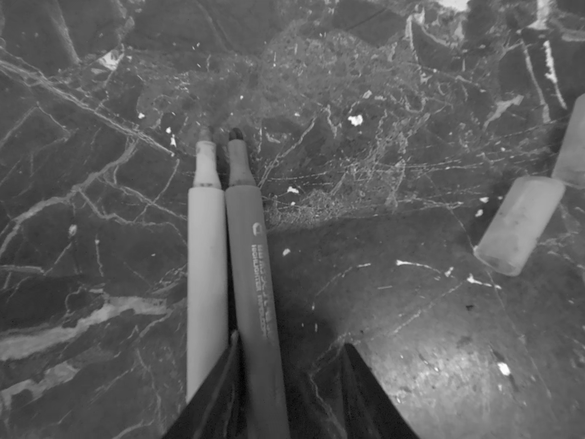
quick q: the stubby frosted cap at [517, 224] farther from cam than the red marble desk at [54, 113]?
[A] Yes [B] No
[B] No
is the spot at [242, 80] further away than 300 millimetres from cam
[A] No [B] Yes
[A] No
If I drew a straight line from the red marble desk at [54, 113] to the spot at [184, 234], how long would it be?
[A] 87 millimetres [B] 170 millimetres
[A] 87 millimetres
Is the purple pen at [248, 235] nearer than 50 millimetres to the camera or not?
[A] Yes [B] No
[B] No
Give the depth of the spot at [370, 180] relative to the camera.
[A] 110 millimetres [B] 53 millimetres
[A] 110 millimetres
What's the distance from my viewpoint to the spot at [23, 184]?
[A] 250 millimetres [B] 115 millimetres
[B] 115 millimetres
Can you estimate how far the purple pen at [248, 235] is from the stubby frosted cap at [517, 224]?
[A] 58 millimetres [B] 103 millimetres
[B] 103 millimetres
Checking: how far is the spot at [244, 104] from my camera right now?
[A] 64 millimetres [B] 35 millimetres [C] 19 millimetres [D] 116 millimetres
[D] 116 millimetres
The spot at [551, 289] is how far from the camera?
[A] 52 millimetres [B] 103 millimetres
[B] 103 millimetres
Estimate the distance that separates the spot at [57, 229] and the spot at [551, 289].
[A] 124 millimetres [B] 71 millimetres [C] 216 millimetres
[C] 216 millimetres
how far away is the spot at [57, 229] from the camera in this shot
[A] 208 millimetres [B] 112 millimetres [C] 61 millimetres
[B] 112 millimetres
